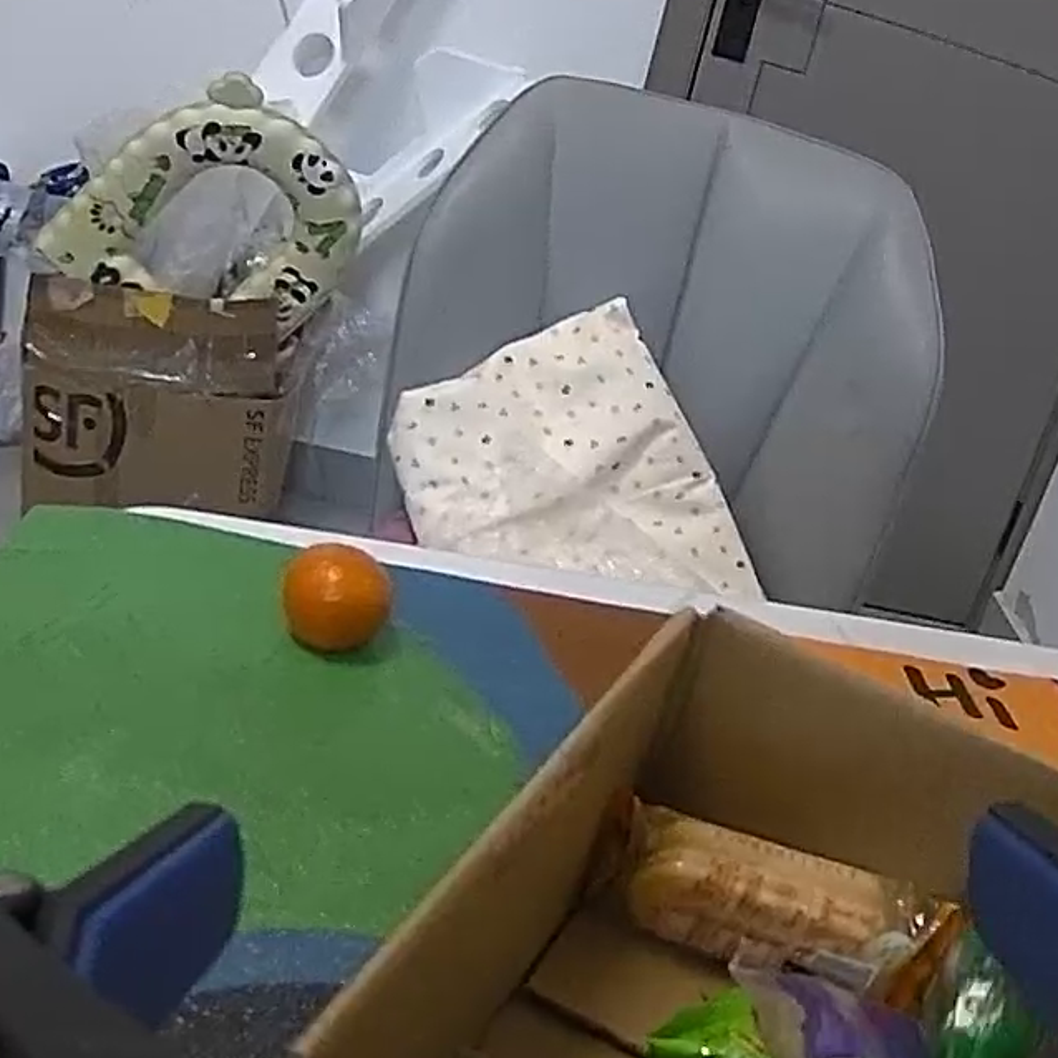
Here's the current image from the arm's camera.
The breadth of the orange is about 1.7 inches.
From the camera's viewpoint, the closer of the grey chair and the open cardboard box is the open cardboard box.
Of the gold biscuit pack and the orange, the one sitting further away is the orange.
